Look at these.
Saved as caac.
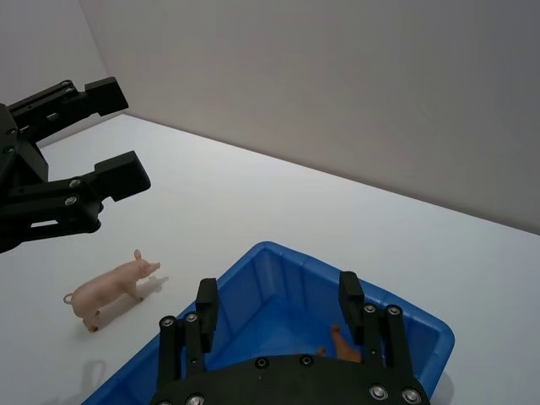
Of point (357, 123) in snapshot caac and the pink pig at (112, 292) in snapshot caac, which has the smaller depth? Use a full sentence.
Comparing point (357, 123) in snapshot caac with the pink pig at (112, 292) in snapshot caac, the nearer to the camera is the pink pig at (112, 292) in snapshot caac.
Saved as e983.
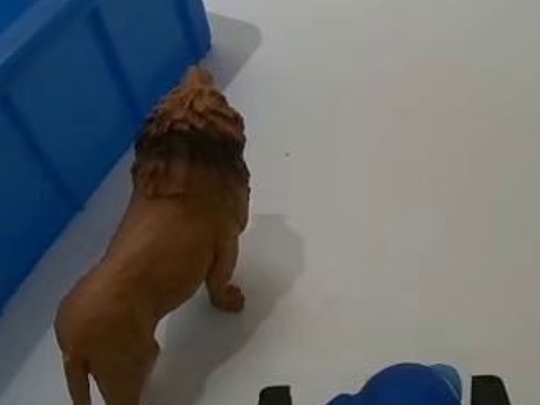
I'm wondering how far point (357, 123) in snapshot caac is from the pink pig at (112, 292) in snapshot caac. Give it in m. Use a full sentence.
The segment joining the pink pig at (112, 292) in snapshot caac and point (357, 123) in snapshot caac has a length of 0.369 meters.
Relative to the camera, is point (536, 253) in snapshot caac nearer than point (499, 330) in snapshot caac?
No.
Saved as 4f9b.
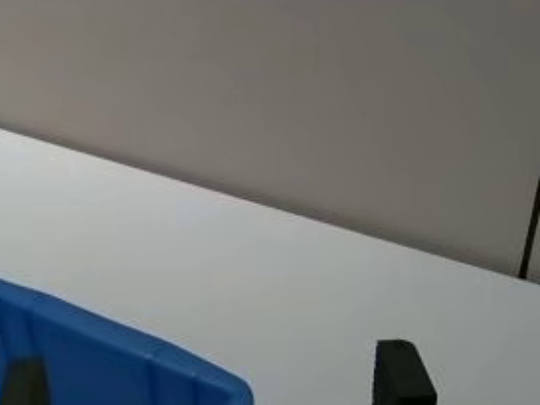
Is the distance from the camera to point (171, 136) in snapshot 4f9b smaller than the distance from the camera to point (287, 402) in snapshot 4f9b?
No.
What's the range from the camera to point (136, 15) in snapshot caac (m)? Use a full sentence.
The image puts point (136, 15) in snapshot caac at a depth of 0.652 meters.
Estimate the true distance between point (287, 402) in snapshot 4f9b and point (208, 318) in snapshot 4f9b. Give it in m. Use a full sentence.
The actual distance between point (287, 402) in snapshot 4f9b and point (208, 318) in snapshot 4f9b is close to 0.081 meters.
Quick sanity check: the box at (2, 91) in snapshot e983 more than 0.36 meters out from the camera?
No.
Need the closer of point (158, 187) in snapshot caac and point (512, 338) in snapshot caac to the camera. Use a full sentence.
Out of point (158, 187) in snapshot caac and point (512, 338) in snapshot caac, closest to the camera is point (512, 338) in snapshot caac.
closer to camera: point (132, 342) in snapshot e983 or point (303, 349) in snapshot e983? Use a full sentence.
Of point (132, 342) in snapshot e983 and point (303, 349) in snapshot e983, nearest the camera position is point (132, 342) in snapshot e983.
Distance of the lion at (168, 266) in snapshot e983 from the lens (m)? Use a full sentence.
The distance between the camera and the lion at (168, 266) in snapshot e983 comes out to 0.176 meters.
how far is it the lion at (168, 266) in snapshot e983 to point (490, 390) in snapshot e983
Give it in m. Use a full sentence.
The distance separating the lion at (168, 266) in snapshot e983 and point (490, 390) in snapshot e983 is roughly 0.088 meters.
